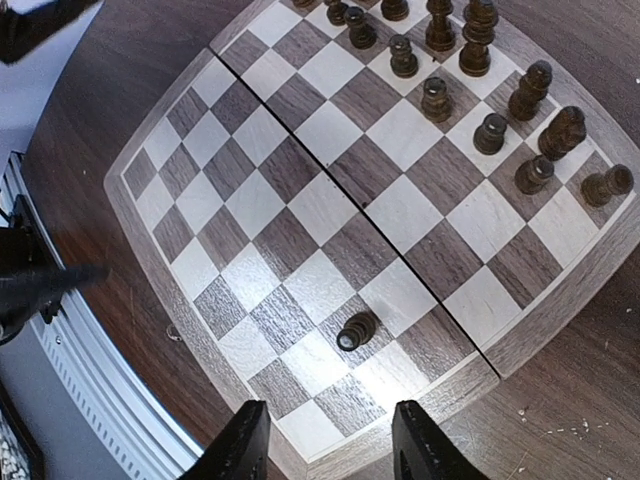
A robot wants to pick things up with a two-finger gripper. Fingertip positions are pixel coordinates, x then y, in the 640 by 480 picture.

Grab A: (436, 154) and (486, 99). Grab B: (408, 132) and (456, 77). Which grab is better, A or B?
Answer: B

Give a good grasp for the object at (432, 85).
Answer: [[400, 106], [472, 107]]

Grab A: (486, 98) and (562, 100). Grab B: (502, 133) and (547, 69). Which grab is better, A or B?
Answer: B

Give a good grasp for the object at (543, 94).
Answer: [[511, 75], [541, 124]]

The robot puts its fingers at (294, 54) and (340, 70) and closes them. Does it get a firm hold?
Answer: No

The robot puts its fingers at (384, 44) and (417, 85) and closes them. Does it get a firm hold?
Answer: Yes

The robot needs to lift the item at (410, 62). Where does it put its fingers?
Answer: [[383, 46], [425, 81]]

